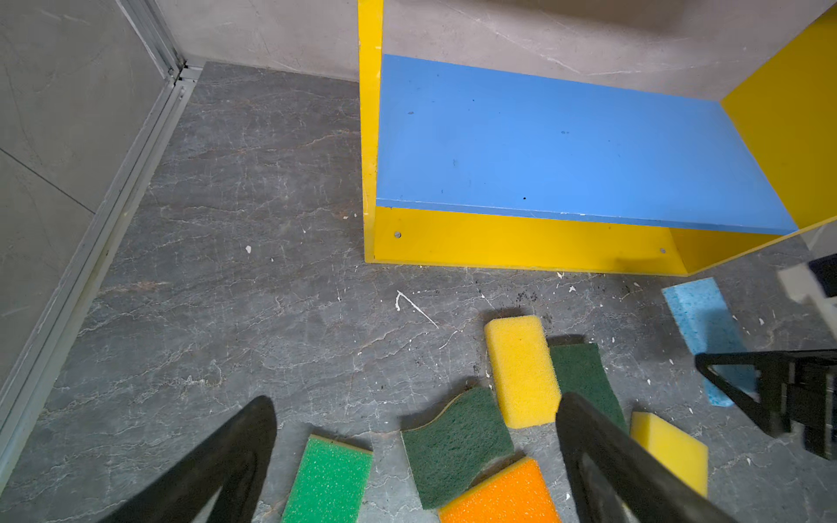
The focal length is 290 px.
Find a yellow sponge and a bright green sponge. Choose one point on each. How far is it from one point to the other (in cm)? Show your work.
Yellow sponge: at (518, 351), depth ≈ 35.4 cm
Bright green sponge: at (332, 474), depth ≈ 28.5 cm
Difference across the image ≈ 22.3 cm
Depth difference = 35.4 − 28.5 = 6.9 cm
Distance = √(difference across the image² + depth difference²) = √(22.3² + 6.9²) = 23.3 cm
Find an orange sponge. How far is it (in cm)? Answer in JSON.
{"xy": [512, 496], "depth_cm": 29.8}
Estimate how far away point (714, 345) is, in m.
0.31
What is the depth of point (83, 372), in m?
0.30
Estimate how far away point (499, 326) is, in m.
0.36
